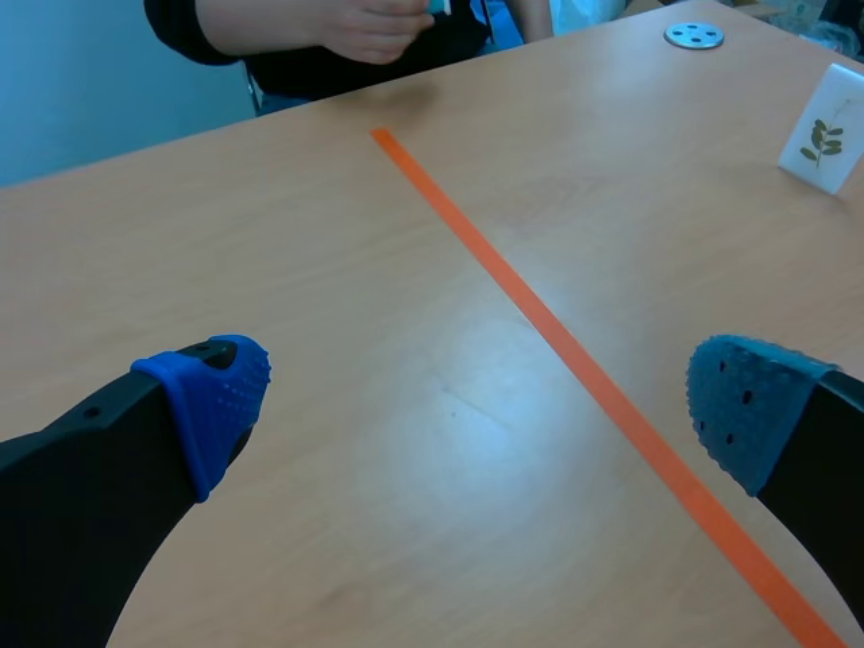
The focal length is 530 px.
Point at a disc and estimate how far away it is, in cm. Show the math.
Location: (695, 35)
Edges: (664, 35), (722, 35)
Size in the image = 722 - 664 = 58 px
Actual size ≈ 7.7 cm
Distance from the camera = focal length * actual size / size in the image = 530 * 7.7 / 58 = 70.4 cm
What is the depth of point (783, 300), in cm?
41.7
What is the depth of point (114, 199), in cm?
51.4
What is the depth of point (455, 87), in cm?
63.9
